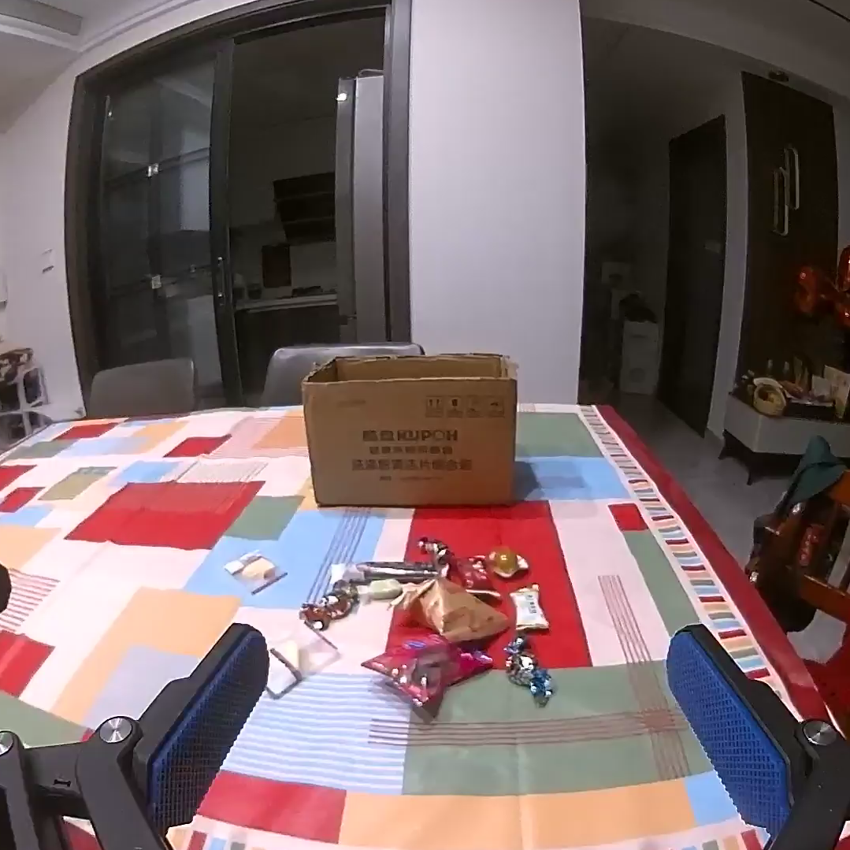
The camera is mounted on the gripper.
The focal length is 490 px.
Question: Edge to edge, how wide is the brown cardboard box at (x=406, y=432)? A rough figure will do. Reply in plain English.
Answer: The brown cardboard box at (x=406, y=432) measures 229 millimetres across.

